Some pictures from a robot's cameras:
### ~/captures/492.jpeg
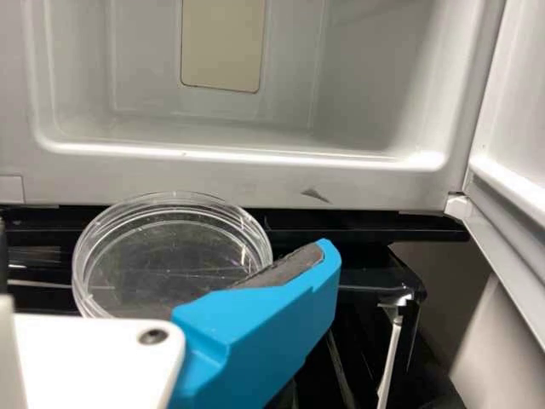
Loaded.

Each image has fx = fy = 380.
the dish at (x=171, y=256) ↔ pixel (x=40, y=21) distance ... 14.5 cm.
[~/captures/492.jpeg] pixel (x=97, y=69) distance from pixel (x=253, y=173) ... 26.3 cm.
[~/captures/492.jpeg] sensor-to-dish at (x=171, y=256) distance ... 21.6 cm.
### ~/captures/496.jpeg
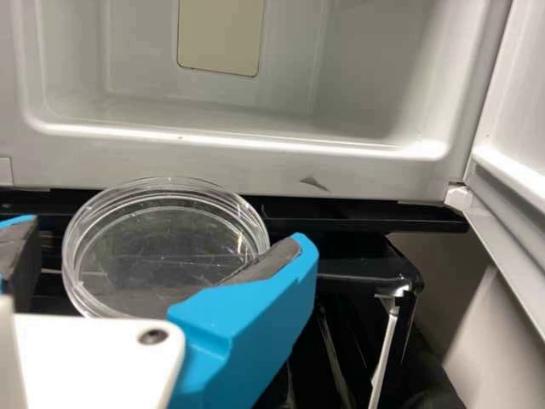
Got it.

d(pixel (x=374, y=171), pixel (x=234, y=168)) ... 9.9 cm.
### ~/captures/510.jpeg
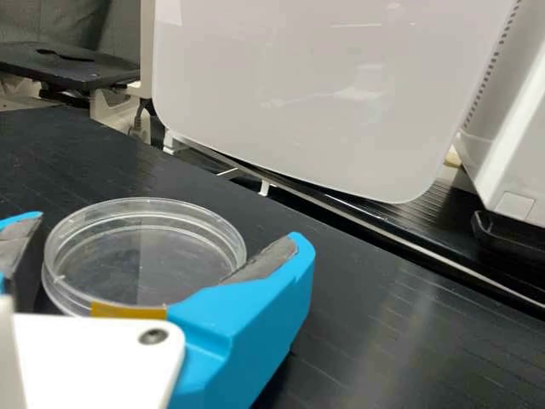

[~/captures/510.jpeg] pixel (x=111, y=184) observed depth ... 25.4 cm.
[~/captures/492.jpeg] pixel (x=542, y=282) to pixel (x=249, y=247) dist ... 13.6 cm.
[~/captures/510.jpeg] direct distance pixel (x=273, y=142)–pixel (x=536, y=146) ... 19.6 cm.
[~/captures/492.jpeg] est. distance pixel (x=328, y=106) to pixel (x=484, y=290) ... 28.1 cm.
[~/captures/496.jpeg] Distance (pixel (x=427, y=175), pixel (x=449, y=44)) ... 9.4 cm.
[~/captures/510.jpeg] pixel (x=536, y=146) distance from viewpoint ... 24.4 cm.
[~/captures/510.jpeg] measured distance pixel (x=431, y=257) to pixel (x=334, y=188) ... 9.9 cm.
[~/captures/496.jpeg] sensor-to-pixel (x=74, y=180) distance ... 21.8 cm.
